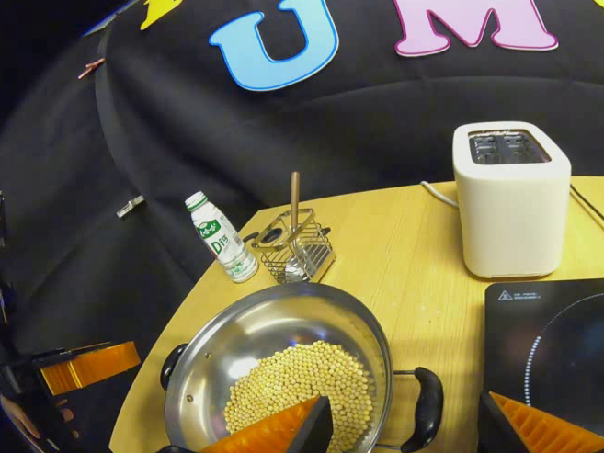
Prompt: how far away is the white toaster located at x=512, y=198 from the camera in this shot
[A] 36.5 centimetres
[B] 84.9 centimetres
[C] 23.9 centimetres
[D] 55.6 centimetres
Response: C

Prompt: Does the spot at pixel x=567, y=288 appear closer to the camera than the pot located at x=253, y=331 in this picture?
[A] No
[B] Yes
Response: B

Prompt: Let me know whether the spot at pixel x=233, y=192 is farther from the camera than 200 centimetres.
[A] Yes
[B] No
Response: B

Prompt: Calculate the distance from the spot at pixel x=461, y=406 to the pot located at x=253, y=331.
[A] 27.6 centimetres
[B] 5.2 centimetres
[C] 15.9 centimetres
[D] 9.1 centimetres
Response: A

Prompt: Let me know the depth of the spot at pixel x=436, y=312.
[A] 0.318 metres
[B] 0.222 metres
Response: A

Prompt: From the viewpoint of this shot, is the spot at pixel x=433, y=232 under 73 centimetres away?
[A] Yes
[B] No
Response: A

